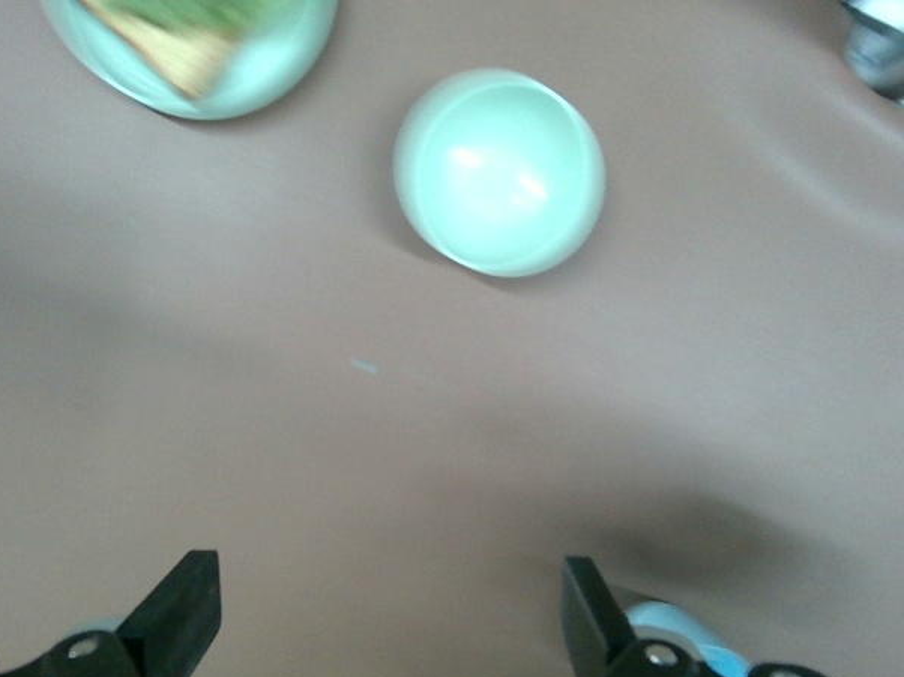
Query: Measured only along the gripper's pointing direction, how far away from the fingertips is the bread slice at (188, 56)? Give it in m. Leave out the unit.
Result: 0.285
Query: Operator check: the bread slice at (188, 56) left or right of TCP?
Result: left
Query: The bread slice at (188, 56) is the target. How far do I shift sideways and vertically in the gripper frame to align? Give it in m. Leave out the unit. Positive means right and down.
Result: [-0.167, -0.267]
